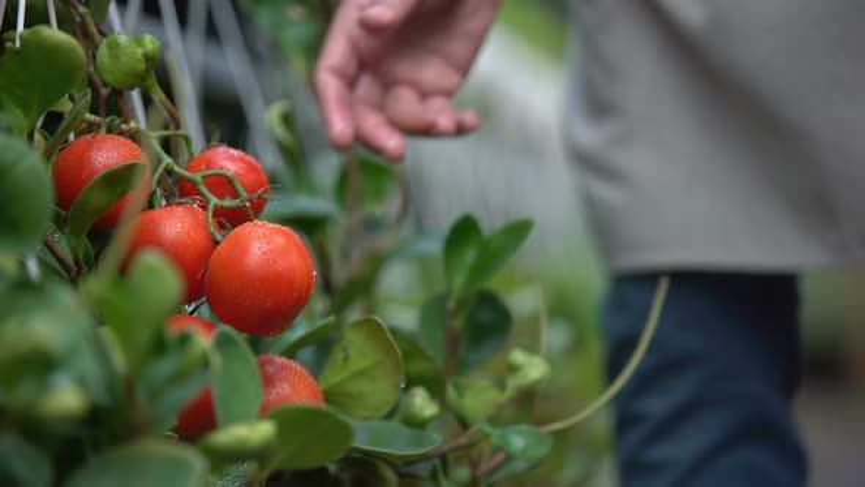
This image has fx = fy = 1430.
Along its longest axis, the cluster of red tomatoes measures 18 centimeters.
The width across the small green fruit at 122,62 works out to 3 centimeters.
The depth of the cluster of red tomatoes is 75 centimeters.
